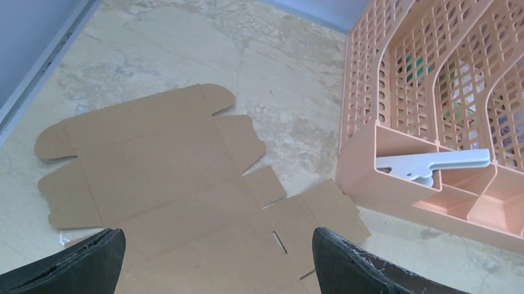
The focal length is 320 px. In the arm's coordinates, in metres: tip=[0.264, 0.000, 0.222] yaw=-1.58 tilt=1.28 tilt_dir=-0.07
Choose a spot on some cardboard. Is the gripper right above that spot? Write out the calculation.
Cardboard: at (218, 291)
Where the gripper would land: (183, 290)
Error right in the picture ~ 0.038 m
Error up in the picture ~ 0.000 m
Picture right, in the arm's axes = (cos(yaw), sin(yaw)) = (cos(-1.58), sin(-1.58)) = (-0.009, -1.000)
Picture up, in the arm's axes = (-sin(yaw), cos(yaw)) = (1.000, -0.009)
Move = error right * picture right + error up * picture up = 0.038 * (-0.009, -1.000) + 0.000 * (1.000, -0.009) = (0.000, -0.038) m
Target = tip + move = (0.264, 0.000) + (0.000, -0.038) = (0.264, -0.038) m
Distance to move = sqrt(0.000**2 + (-0.038)**2) = 0.038 m
Lined up (within 0.02 m)? 0.038 >= 0.02, so no
